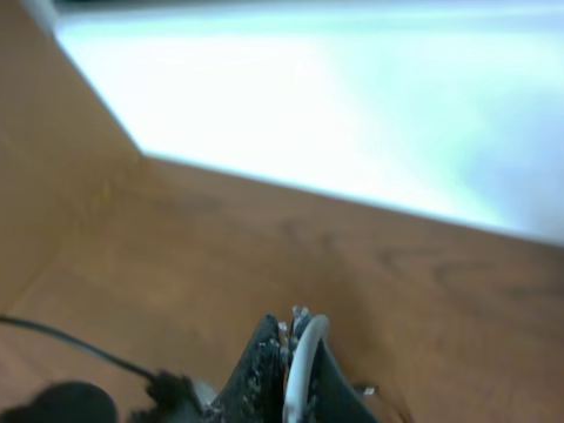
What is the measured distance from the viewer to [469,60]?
432 millimetres

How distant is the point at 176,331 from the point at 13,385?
1.112 ft

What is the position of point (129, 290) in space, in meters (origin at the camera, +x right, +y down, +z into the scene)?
(-0.307, 0.160, 0.762)

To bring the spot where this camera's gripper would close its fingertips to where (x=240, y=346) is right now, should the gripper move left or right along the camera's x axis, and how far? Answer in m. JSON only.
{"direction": "left", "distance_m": 0.068}

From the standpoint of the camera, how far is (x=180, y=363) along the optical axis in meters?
0.641

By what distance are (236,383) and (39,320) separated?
89.9cm

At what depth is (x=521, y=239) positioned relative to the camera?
61.3 centimetres

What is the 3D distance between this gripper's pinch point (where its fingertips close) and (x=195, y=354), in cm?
60.5

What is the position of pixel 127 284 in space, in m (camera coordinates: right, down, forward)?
(-0.316, 0.150, 0.772)

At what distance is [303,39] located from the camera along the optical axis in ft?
1.673

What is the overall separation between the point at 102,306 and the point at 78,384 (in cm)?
55.5

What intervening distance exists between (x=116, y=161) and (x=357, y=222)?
653 millimetres

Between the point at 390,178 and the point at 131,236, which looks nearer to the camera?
the point at 390,178

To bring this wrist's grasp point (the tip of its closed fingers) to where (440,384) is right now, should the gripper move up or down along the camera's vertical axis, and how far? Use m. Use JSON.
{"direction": "down", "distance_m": 0.203}

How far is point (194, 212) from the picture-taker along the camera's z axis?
844mm

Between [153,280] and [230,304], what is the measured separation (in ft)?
0.616

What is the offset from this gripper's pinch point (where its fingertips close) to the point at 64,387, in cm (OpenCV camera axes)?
(-14.3, 8.2, 15.3)

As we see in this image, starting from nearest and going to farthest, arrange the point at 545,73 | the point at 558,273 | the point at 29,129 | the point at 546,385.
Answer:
the point at 545,73
the point at 546,385
the point at 558,273
the point at 29,129

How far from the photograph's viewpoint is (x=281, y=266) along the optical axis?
0.702 m

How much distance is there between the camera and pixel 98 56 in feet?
2.533

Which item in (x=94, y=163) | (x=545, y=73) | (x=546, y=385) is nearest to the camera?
(x=545, y=73)

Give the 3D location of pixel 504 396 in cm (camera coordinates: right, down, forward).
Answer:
(28.9, 24.0, 49.6)

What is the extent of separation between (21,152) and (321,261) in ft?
2.172

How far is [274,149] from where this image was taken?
0.751 metres

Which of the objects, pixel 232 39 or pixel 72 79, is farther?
pixel 72 79

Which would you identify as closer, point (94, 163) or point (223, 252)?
point (223, 252)

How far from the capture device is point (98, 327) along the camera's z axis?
73.1 cm
